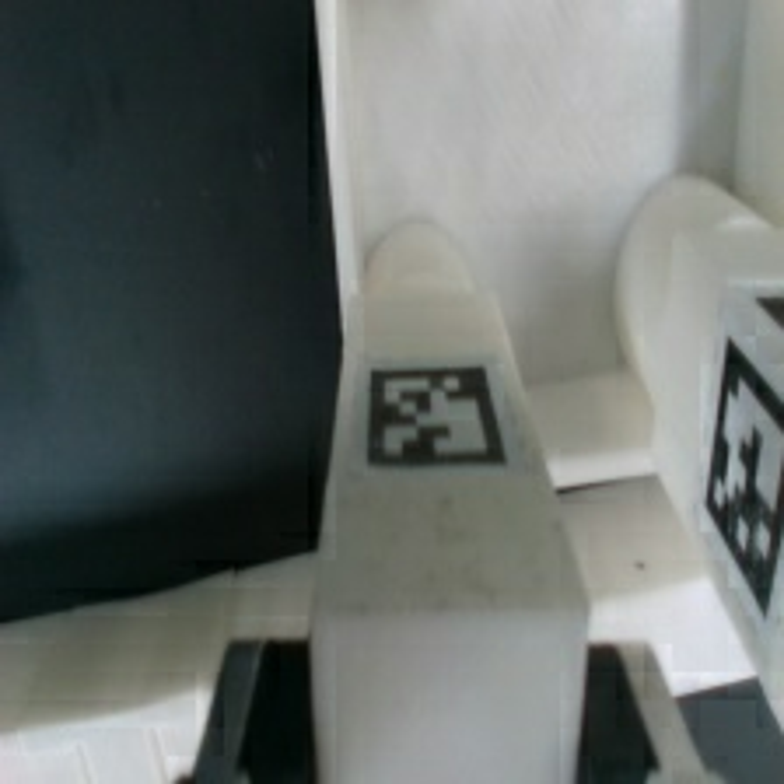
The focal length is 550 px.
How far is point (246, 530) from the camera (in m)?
0.164
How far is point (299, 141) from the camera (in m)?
0.138
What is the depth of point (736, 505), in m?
0.101
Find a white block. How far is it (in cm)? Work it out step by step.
Location: (449, 621)
Endpoints: (323, 540), (565, 540)
Apparent size = 565 - 323 = 242 px
Real size ≈ 3.0 cm
Distance = focal length * real size / apparent size = 550 * 3.0 / 242 = 6.8 cm
